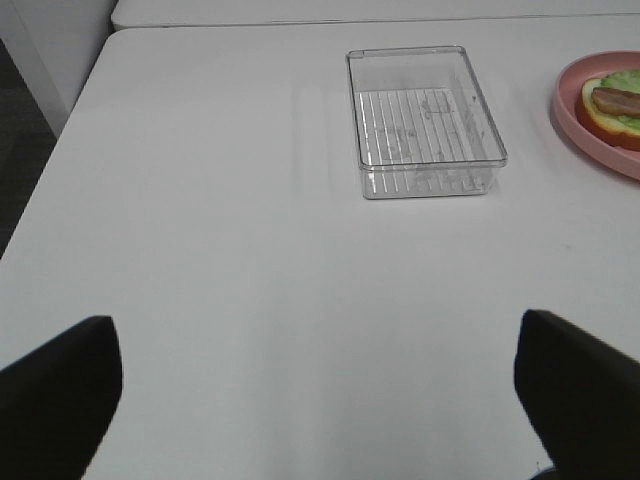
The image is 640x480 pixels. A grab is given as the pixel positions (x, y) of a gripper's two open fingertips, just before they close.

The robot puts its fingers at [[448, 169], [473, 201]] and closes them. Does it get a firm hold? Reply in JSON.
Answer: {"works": true}

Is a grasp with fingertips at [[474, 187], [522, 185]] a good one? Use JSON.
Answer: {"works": false, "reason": "finger_hits_object"}

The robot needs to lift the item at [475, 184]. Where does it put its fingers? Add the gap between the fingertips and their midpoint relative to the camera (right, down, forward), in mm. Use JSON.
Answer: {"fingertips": [[449, 118], [497, 116]], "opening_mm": 49, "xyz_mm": [163, -106, 521]}

